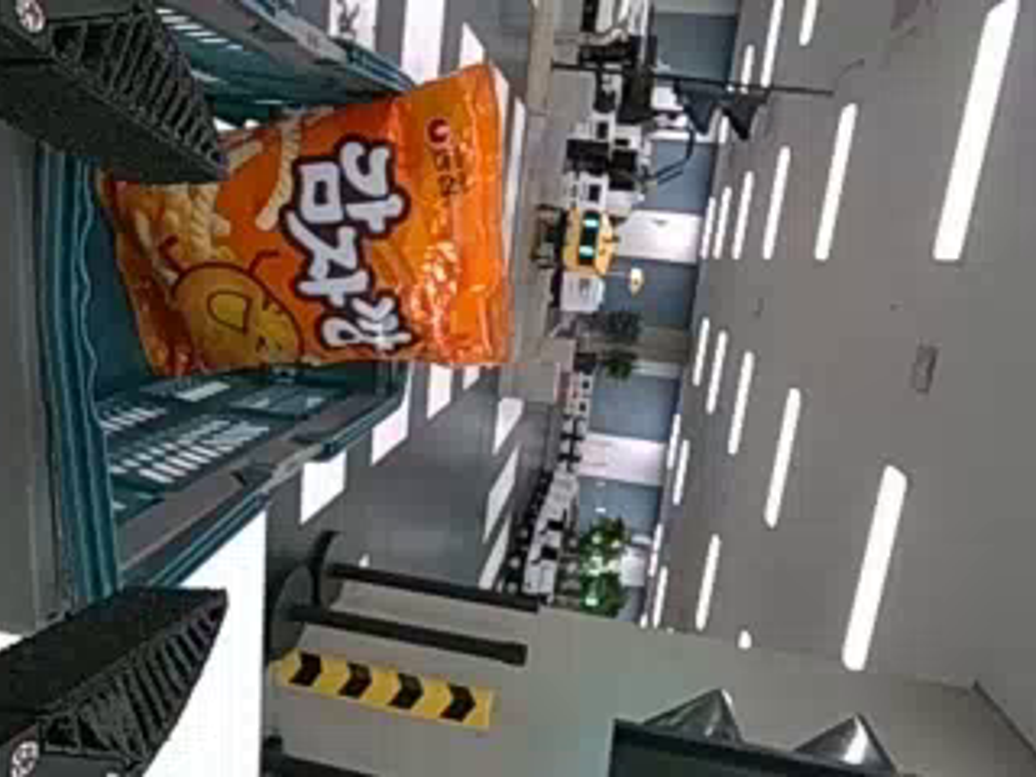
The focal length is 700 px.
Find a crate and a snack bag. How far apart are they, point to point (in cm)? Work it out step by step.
Crate: at (92, 471), depth ≈ 19.2 cm
Snack bag: at (325, 260), depth ≈ 38.1 cm
Gap in the image plane ≈ 9.4 cm
Depth gap = 38.1 − 19.2 = 18.9 cm
Straight-line distance = √(gap in the image plane² + depth gap²) = √(9.4² + 18.9²) = 21.1 cm
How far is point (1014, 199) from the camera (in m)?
3.074
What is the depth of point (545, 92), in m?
6.047
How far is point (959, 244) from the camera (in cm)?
350.8
